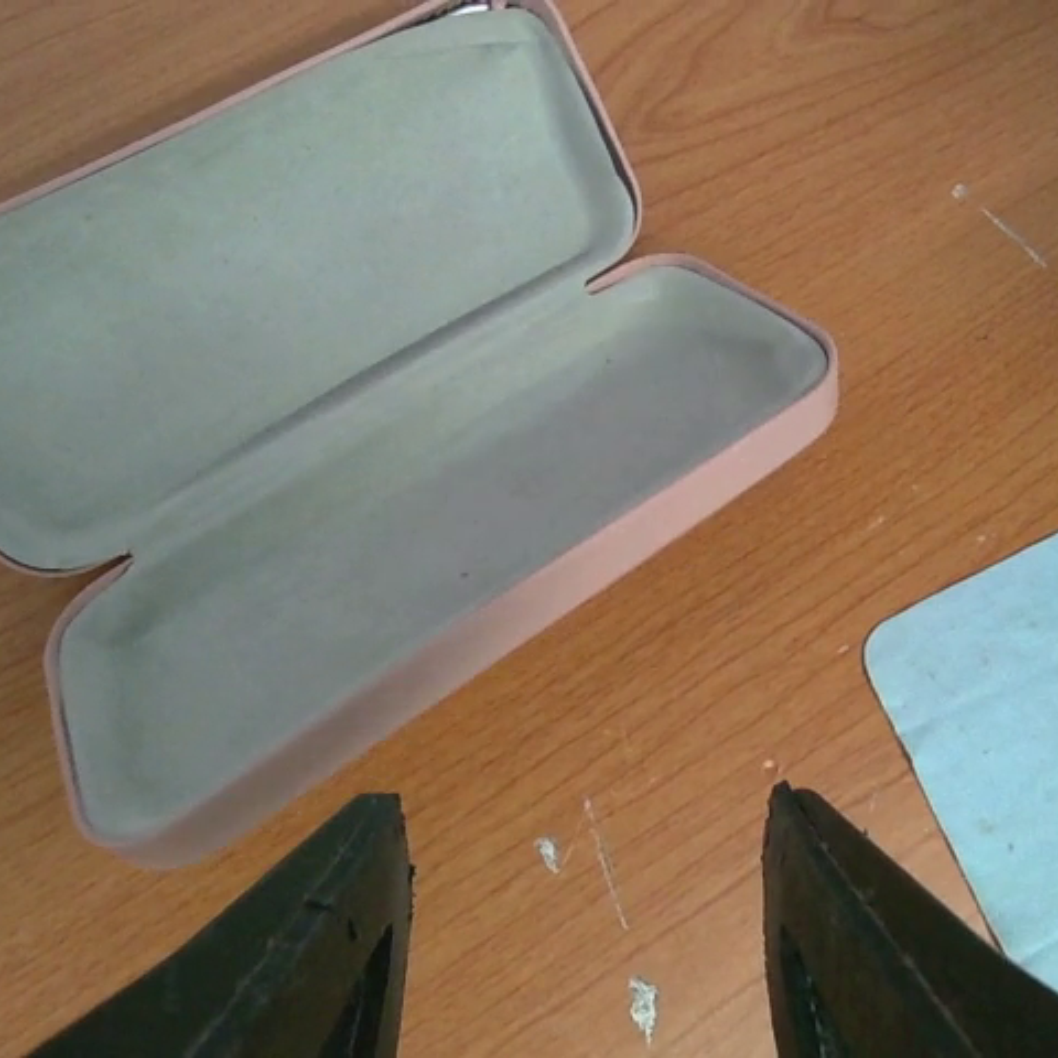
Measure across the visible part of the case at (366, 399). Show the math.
True size ≈ 16.3 cm
Edges: (23, 566), (666, 255)
Apparent size = √((666 - 23)² + (566 - 255)²) = 714 px
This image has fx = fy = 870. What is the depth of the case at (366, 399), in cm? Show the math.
Depth = focal length × true size / apparent size = 870 × 16.3 / 714 = 19.9 cm
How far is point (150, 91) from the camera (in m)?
0.218
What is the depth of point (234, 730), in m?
0.166
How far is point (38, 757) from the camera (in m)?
0.184
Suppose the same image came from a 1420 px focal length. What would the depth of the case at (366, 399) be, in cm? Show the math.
Depth = focal length × true size / apparent size = 1420 × 16.3 / 714 = 32.4 cm
